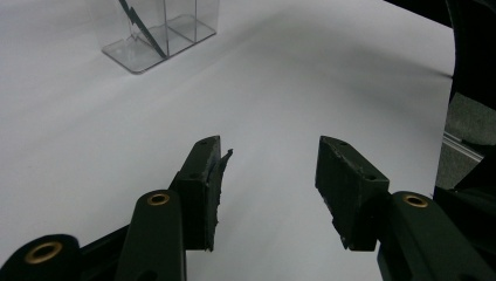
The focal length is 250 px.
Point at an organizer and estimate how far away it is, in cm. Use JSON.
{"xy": [146, 29], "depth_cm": 23.1}
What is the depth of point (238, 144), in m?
0.225
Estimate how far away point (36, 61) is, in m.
0.243
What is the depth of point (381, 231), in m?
0.072
